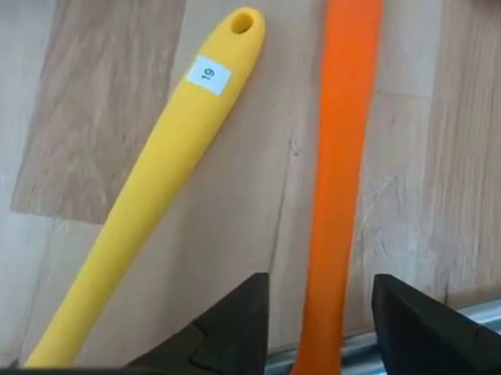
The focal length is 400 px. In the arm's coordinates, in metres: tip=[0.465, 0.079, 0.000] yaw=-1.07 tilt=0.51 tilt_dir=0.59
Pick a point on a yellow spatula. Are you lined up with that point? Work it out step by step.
Yellow spatula: pixel (144, 207)
Spot straight below the gripper: (324, 288)
Offset right in the picture ≈ -0.050 m
Offset up in the picture ≈ 0.022 m
Picture right, in the arm's axes = (cos(yaw), sin(yaw)) = (cos(-1.07), sin(-1.07)) = (0.480, -0.877)
Picture up, in the arm's axes = (-sin(yaw), cos(yaw)) = (0.877, 0.480)
Move = offset right × picture right + offset up × picture up = -0.050 × (0.480, -0.877) + 0.022 × (0.877, 0.480) = (-0.005, 0.054) m
Target = tip + move = (0.465, 0.079) + (-0.005, 0.054) = (0.460, 0.133) m
Length of the move = √((-0.005)² + 0.054²) = 0.054 m
Lined up (within 0.02 m)? 0.054 ≥ 0.02, so no
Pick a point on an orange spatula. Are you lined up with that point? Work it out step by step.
Orange spatula: pixel (337, 185)
Spot straight below the gripper: (324, 288)
Offset right in the picture ≈ 0.003 m
Offset up in the picture ≈ 0.029 m
Picture right, in the arm's axes = (cos(yaw), sin(yaw)) = (cos(-1.07), sin(-1.07)) = (0.480, -0.877)
Picture up, in the arm's axes = (-sin(yaw), cos(yaw)) = (0.877, 0.480)
Move = offset right × picture right + offset up × picture up = 0.003 × (0.480, -0.877) + 0.029 × (0.877, 0.480) = (0.027, 0.011) m
Target = tip + move = (0.465, 0.079) + (0.027, 0.011) = (0.492, 0.090) m
Length of the move = √(0.027² + 0.011²) = 0.029 m
Lined up (within 0.02 m)? 0.029 ≥ 0.02, so no
